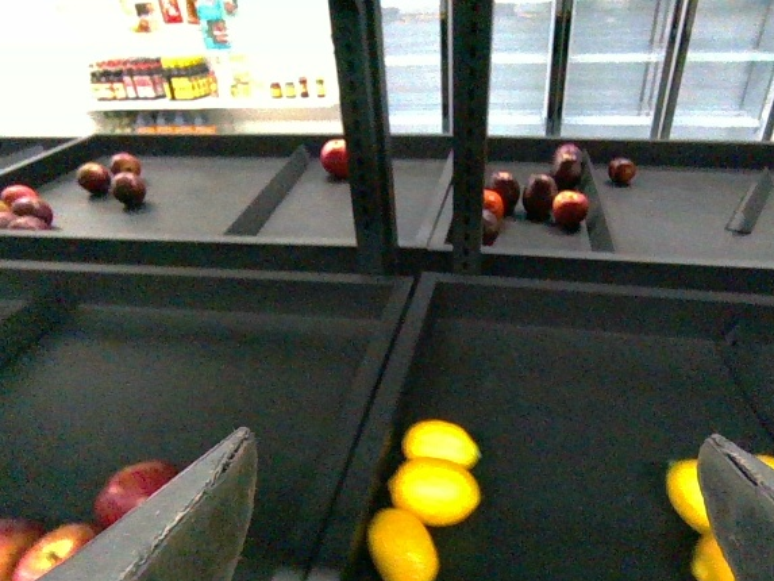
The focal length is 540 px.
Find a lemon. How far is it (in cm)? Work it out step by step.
Location: (436, 489)
Opposite edges: (398, 468), (472, 511)
Apparent span = sqrt((472 - 398)**2 + (511 - 468)**2) = 86 px
Real span ~ 8.8 cm
Depth = focal length * real span / apparent span = 540 * 8.8 / 86 = 55.3 cm
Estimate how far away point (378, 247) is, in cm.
86.0
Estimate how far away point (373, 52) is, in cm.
70.7
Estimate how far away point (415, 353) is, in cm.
71.7
